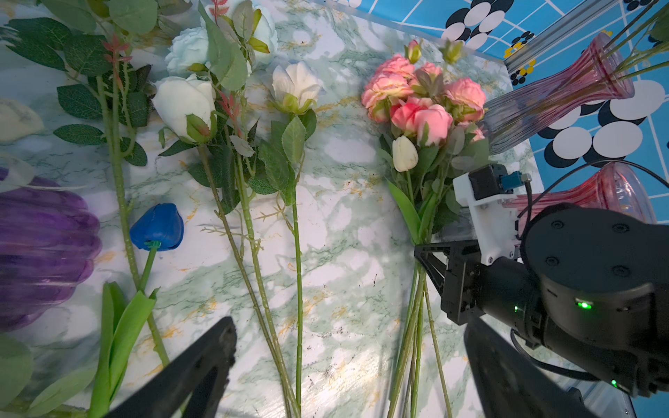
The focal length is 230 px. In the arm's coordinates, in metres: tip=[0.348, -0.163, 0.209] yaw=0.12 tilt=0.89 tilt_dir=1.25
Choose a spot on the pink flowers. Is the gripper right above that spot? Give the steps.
Pink flowers: pixel (423, 97)
Where the gripper would land: (267, 297)
Gap right in the picture ≈ 0.190 m
Gap up in the picture ≈ 0.257 m
Picture right, in the arm's axes = (cos(yaw), sin(yaw)) = (cos(0.12), sin(0.12)) = (0.993, 0.120)
Picture up, in the arm's axes = (-sin(yaw), cos(yaw)) = (-0.120, 0.993)
Move = gap right * picture right + gap up * picture up = 0.190 * (0.993, 0.120) + 0.257 * (-0.120, 0.993) = (0.158, 0.278) m
New position = tip + move = (0.348, -0.163) + (0.158, 0.278) = (0.506, 0.115) m
Distance to move = sqrt(0.158^2 + 0.278^2) = 0.320 m
Lined up (within 0.02 m)? 0.320 >= 0.02, so no
